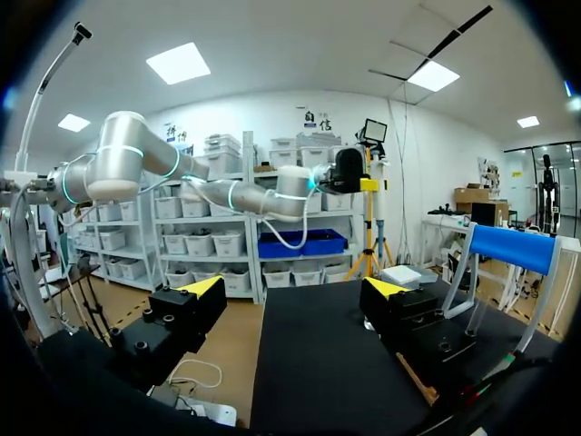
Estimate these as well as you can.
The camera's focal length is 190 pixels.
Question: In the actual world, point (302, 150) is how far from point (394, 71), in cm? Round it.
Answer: About 161 centimetres.

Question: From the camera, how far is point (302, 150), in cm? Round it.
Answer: About 185 centimetres.

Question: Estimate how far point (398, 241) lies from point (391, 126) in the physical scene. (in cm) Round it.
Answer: About 169 centimetres.

